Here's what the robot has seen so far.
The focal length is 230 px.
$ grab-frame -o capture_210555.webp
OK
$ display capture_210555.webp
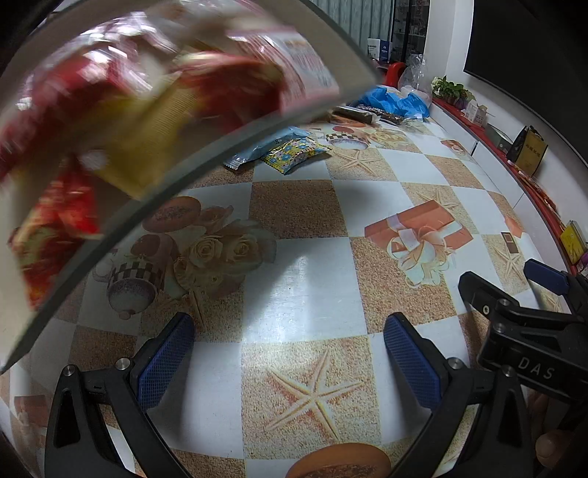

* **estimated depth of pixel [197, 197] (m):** 0.167
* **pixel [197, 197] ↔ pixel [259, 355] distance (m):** 0.129
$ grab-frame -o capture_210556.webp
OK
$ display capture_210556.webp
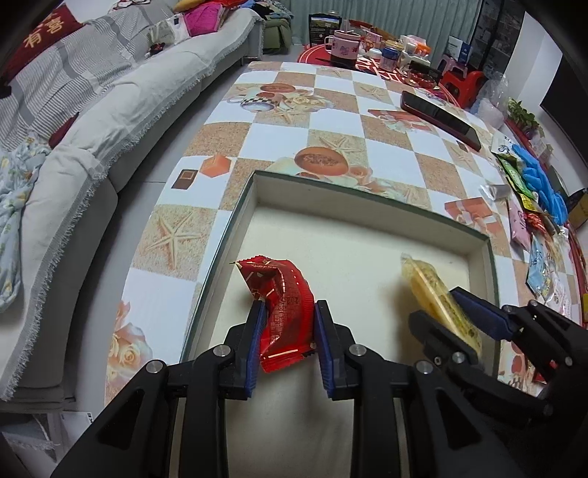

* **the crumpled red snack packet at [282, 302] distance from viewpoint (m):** 0.103
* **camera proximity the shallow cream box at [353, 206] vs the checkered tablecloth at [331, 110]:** shallow cream box
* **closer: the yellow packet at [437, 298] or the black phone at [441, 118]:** yellow packet
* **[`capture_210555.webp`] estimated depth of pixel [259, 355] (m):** 0.101
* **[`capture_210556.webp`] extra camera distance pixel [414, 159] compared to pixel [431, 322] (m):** 0.114
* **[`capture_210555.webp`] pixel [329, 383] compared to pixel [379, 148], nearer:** pixel [329, 383]
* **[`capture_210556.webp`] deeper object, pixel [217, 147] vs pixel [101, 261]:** pixel [101, 261]
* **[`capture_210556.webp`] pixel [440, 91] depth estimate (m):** 0.569
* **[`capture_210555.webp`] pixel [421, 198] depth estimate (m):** 0.168
